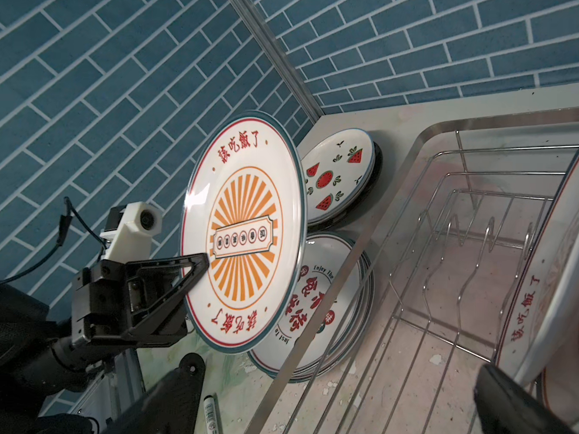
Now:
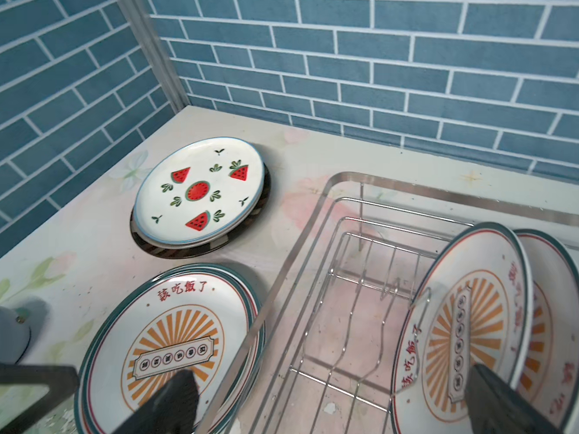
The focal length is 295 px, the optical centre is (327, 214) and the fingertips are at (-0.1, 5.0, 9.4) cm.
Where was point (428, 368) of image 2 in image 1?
[540, 317]
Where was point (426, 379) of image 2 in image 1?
[536, 328]
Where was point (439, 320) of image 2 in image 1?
[556, 263]
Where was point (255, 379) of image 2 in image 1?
[368, 327]
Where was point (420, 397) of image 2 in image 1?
[526, 348]
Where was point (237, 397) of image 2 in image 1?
[350, 337]
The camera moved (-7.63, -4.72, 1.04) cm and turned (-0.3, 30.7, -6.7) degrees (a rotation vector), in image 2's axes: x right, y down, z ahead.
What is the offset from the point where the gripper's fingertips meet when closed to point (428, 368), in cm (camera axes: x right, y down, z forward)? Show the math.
In image 1: (540, 317)
Lens distortion: small
With the camera's turn undone = (540, 317) rotated by (0.3, -30.7, 6.7) degrees = (343, 309)
Disparity in x = 343 - 428 = -85 px
Pixels from centre = 343 - 327 = 16 px
Depth = (focal length * move right - pixels from centre * move ahead) / disparity = (295 * (-7.63) - 16 * 1.04) / (-85) = (-2250.85 - 16.64) / (-85) = -2267.49 / (-85) = 26.7 cm
Right of the camera: about 9.1 cm
Down from the camera: about 13.1 cm
Offset = (right, down, depth) - fingertips = (9.1, 13.1, 26.7) - (-0.1, 5.0, 9.4) = (9.2, 8.1, 17.3) cm
If I closed now, would that point be between the fingertips? no
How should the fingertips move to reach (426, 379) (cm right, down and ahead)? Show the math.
In image 1: (536, 328)
Lens distortion: small
With the camera's turn undone = (536, 328) rotated by (0.3, -30.7, 6.7) degrees = (340, 318)
Disparity in x = 340 - 426 = -86 px
Pixels from centre = 340 - 327 = 13 px
Depth = (focal length * move right - pixels from centre * move ahead) / disparity = (295 * (-7.63) - 13 * 1.04) / (-86) = (-2250.85 - 13.52) / (-86) = -2264.37 / (-86) = 26.3 cm
Right of the camera: about 8.9 cm
Down from the camera: about 13.8 cm
Offset = (right, down, depth) - fingertips = (8.9, 13.8, 26.3) - (-0.1, 5.0, 9.4) = (9.0, 8.8, 16.9) cm
If I closed now, would that point be between the fingertips? no
